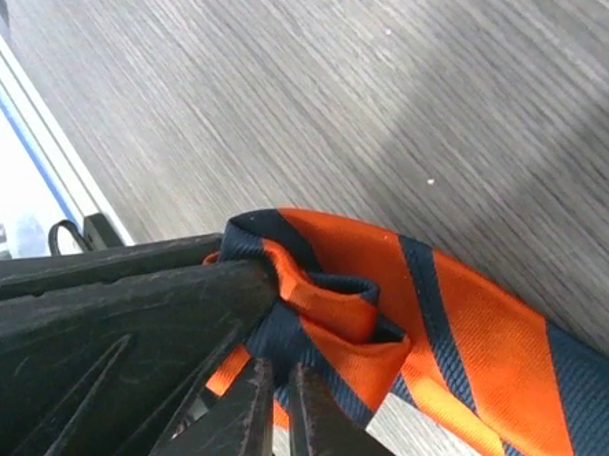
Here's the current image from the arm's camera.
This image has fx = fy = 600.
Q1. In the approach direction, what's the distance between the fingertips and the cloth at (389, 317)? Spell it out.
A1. one centimetre

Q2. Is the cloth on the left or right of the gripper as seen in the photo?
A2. right

